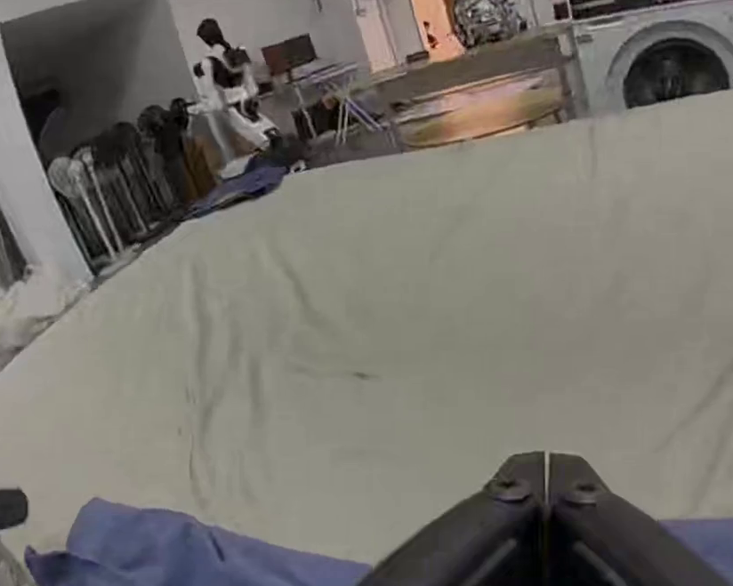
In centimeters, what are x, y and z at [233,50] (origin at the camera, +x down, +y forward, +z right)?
(-192.5, 390.2, -122.4)

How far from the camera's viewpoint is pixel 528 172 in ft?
2.641

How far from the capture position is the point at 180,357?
70.5cm

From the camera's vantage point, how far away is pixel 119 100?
5.695m

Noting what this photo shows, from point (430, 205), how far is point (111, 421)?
0.590m

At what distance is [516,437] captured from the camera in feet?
1.179

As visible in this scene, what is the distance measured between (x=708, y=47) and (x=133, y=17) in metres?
5.883

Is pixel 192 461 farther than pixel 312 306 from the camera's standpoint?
No

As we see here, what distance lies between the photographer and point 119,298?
41.66 inches

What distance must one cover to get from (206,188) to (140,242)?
2.938 feet

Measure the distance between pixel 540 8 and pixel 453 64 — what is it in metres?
4.970

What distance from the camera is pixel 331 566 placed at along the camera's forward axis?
1.047 feet

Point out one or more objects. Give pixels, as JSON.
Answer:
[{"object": "shirt", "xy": [208, 559]}]

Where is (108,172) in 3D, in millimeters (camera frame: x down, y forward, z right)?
(-1051, 4588, -2583)

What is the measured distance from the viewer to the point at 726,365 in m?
0.307

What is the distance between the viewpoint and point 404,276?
0.648 m

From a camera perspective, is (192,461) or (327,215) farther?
(327,215)

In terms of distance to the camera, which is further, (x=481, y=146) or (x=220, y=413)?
(x=481, y=146)
